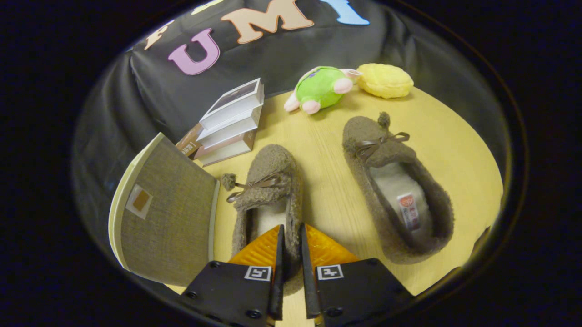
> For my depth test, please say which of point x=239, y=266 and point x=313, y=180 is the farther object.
point x=313, y=180
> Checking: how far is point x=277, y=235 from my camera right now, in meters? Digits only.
0.122
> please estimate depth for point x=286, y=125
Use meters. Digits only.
0.353
